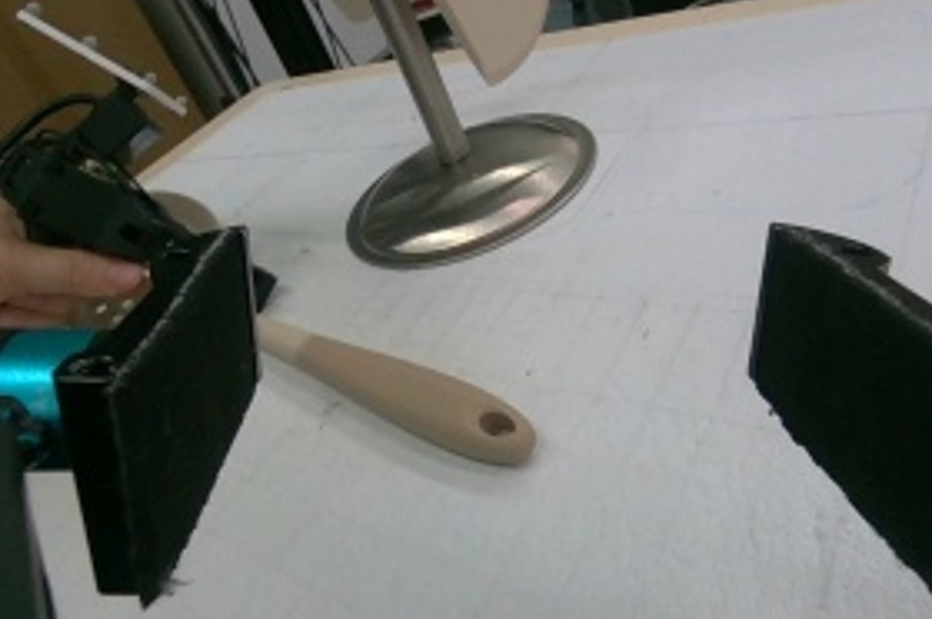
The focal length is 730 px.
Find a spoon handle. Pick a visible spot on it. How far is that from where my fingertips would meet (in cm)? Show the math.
Where the fingertips would meet: at (486, 284), depth ~ 11.2 cm
Spoon handle: at (391, 384), depth ~ 26.2 cm
Ahead = object depth - fingertip depth = 26.2 - 11.2 = 15.0 cm
Right of the fingertips ~ -2.2 cm
Down from the fingertips ~ 4.5 cm
Distance = sqrt(ahead**2 + right**2 + down**2) = sqrt(15.0**2 + (-2.2)**2 + 4.5**2) = 15.8 cm
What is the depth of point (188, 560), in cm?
25.5
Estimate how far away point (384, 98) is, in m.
0.592
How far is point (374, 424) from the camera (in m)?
0.276
